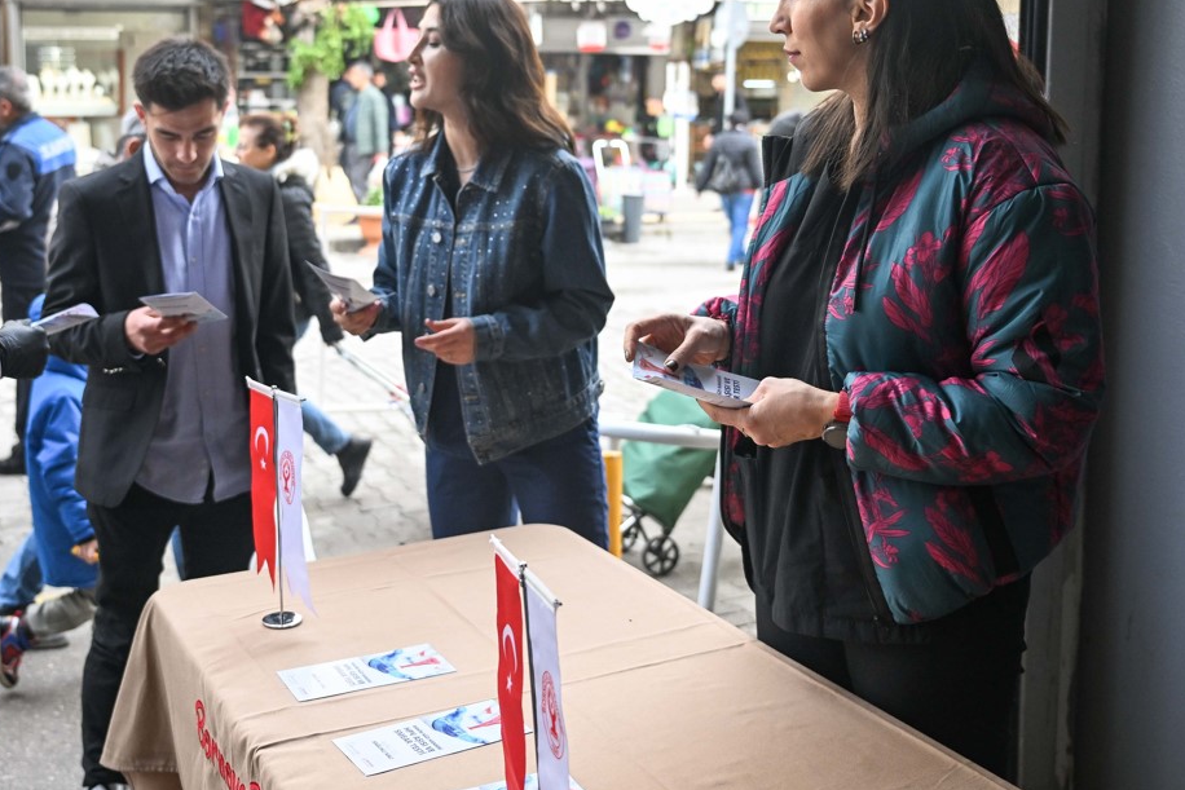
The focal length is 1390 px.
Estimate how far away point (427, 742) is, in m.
1.95
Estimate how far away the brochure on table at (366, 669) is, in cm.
219.3
